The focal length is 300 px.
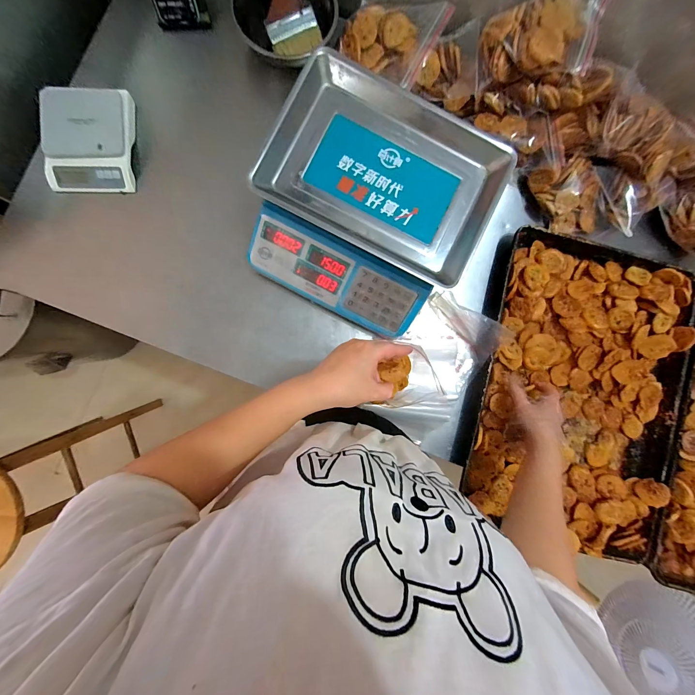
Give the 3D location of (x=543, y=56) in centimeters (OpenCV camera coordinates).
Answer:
(32.7, -48.6, 50.4)

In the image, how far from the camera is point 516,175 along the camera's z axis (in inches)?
25.81

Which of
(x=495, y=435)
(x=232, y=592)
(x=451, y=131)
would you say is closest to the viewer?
(x=232, y=592)

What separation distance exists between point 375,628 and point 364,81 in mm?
686

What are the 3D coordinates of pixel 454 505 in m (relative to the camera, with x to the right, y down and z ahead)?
(0.088, 0.129, 0.247)

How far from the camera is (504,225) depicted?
648mm

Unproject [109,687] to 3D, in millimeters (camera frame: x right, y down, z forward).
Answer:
(-98, 140, 125)

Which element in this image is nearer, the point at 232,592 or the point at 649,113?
the point at 232,592

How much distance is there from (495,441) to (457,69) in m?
0.718

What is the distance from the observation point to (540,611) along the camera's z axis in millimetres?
202

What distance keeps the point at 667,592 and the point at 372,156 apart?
1.137 metres

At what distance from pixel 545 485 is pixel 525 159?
23.85 inches

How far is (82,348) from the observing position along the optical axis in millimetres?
1333

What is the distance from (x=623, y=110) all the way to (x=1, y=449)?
6.846 feet

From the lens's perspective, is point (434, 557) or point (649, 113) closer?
point (434, 557)

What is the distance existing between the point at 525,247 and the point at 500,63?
1.085 feet

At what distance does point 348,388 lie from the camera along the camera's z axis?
340mm

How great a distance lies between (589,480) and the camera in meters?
0.608

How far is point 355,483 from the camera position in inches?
8.70

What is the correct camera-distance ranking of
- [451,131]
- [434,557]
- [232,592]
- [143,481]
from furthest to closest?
[451,131] → [143,481] → [434,557] → [232,592]

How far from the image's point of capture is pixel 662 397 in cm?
62.7

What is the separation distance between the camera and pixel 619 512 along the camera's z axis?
588 mm

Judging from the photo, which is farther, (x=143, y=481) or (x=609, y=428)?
(x=609, y=428)
